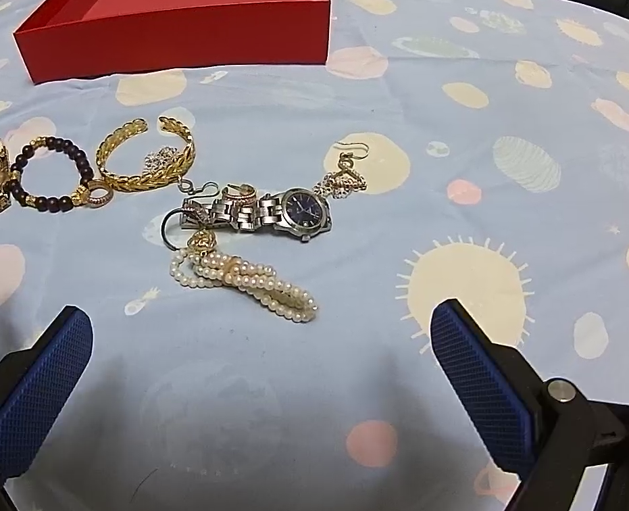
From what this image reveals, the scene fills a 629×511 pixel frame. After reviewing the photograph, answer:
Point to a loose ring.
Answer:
(176, 228)

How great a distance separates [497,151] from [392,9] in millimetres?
196

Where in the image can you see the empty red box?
[189,42]

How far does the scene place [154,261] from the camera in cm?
18.4

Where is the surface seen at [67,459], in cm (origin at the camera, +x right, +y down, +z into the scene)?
(-9.2, 8.6, 13.0)

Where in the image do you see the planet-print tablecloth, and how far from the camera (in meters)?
[493, 69], 0.286 meters

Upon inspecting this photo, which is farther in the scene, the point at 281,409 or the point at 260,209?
the point at 260,209

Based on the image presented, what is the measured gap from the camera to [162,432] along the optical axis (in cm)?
14.3

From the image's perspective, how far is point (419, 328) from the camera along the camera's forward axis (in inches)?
6.79

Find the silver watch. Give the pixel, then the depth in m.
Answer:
[271,211], 0.194 m

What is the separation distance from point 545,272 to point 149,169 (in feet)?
0.716

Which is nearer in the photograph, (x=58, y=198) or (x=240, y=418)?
(x=240, y=418)

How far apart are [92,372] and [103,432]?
27 mm

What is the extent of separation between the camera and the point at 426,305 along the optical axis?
17.8cm

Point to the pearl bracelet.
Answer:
[244, 281]

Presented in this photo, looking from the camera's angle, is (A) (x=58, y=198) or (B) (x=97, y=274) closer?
(B) (x=97, y=274)

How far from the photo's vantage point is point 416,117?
9.74 inches

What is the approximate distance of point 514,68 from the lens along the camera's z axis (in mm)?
291

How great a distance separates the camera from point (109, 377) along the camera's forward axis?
0.151m

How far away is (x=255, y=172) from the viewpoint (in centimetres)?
21.6

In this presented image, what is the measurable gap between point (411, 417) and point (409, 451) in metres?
0.014

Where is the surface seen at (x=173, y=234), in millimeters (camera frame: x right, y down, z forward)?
(-67, -9, 193)
